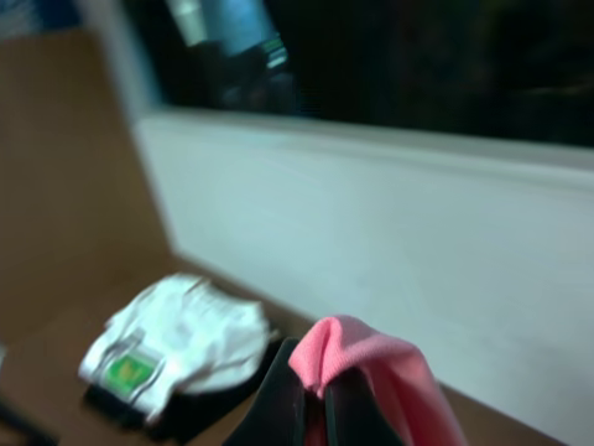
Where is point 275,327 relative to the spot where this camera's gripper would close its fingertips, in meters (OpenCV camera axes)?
(-0.045, 0.168, 0.687)

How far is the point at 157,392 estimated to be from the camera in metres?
0.59

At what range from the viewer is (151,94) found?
0.93m

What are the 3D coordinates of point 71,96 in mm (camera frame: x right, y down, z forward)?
(-476, -268, 865)

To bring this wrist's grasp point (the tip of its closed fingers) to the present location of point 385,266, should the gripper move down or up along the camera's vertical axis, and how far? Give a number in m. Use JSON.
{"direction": "down", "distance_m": 0.030}

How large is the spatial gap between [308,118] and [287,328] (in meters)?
0.40

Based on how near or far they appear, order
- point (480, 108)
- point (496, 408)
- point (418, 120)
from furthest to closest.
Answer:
point (496, 408), point (418, 120), point (480, 108)

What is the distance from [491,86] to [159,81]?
71.0 cm

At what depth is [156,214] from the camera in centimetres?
105.9

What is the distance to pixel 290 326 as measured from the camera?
779 millimetres

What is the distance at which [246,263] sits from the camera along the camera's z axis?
34.33 inches

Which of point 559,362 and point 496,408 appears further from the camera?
point 496,408

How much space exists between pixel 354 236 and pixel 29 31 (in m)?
0.79

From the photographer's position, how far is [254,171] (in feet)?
2.33

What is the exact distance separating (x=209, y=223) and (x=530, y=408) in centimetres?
68.5

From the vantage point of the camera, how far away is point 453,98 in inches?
18.05

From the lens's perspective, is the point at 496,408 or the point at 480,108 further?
the point at 496,408

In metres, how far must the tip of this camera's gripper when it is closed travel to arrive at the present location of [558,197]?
0.39

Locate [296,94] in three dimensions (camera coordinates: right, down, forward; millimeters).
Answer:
(0, -201, 629)

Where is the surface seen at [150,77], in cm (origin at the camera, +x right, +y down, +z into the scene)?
(-32.5, -32.4, 90.5)

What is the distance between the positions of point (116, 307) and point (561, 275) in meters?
0.87

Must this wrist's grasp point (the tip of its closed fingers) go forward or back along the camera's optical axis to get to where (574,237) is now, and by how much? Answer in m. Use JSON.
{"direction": "forward", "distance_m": 0.293}

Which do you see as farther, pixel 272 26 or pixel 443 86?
pixel 272 26

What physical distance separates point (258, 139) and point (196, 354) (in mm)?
355

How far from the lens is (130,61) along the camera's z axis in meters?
0.90

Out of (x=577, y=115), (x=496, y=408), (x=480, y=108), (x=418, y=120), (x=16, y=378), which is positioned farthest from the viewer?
(x=16, y=378)

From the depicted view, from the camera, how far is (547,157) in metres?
0.39
